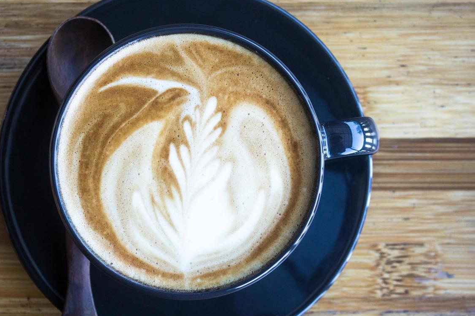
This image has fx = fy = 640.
The width of the coffee cup @ (x=191, y=160) is 106 mm.
The width of the dark blue ceramic cup @ (x=327, y=148) is 100 mm.
The depth of the coffee cup @ (x=191, y=160) is 250 mm.
The distance between the lens and the dark blue saucer @ (x=213, y=313) is 277 mm.
The dark blue ceramic cup @ (x=327, y=148) appears at a camera distance of 244 mm.
